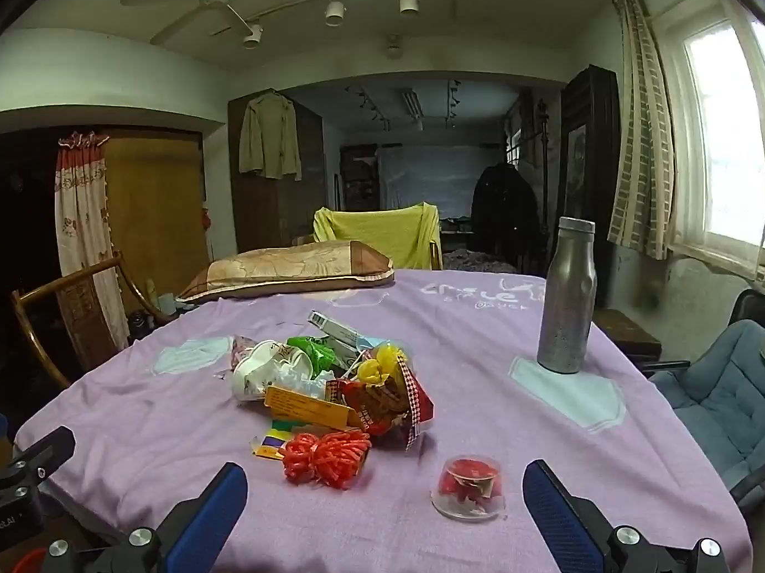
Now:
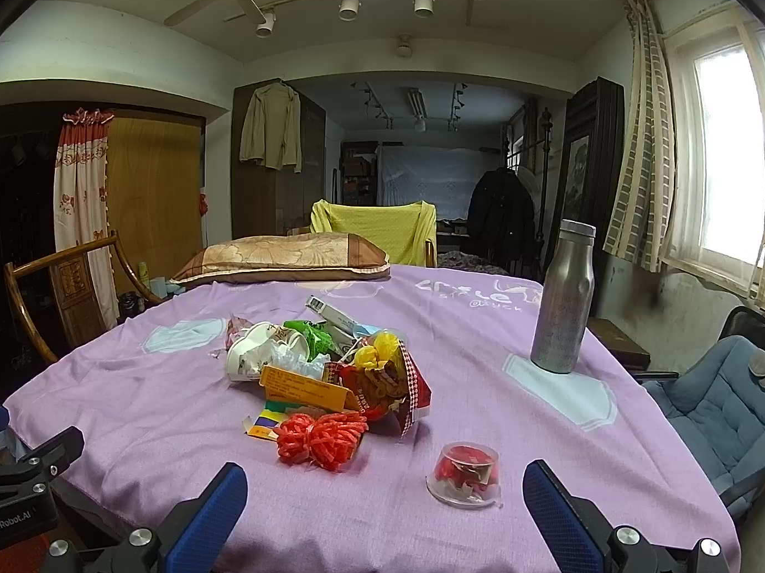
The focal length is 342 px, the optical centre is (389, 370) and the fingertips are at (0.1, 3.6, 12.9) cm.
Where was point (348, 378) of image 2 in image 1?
[351, 394]
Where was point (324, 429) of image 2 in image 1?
[328, 448]
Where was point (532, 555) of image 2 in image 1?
[536, 566]
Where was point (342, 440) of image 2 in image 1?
[345, 458]
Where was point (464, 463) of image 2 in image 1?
[466, 477]
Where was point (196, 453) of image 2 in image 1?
[205, 476]
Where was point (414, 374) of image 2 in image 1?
[415, 389]
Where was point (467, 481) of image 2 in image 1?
[469, 495]
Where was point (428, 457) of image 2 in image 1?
[433, 470]
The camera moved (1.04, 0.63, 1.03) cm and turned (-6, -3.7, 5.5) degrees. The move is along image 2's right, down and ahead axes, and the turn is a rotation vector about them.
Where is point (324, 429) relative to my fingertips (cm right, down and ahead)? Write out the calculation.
Same point in image 1: (328, 448)
Lens distortion: too large to triangulate
Depth ≈ 24.9 cm
Right of the camera = (x - centre x) × depth / focal length = (324 - 389) × 24.9 / 342 = -4.7 cm
Down from the camera = (y - centre y) × depth / focal length = (429 - 370) × 24.9 / 342 = 4.3 cm
Offset = (right, down, depth) - fingertips = (-4.7, 4.3, 24.9) - (0.1, 3.6, 12.9) = (-4.8, 0.7, 12.0) cm
Between the fingers? no
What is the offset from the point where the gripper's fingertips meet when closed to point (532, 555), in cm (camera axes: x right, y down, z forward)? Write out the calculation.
Same point in image 1: (536, 566)
Lens distortion: too large to triangulate
Depth ≈ 17.5 cm
Right of the camera ≈ 8.9 cm
Down from the camera ≈ 11.4 cm
Offset = (right, down, depth) - fingertips = (8.9, 11.4, 17.5) - (0.1, 3.6, 12.9) = (8.8, 7.8, 4.6) cm
Between the fingers? no
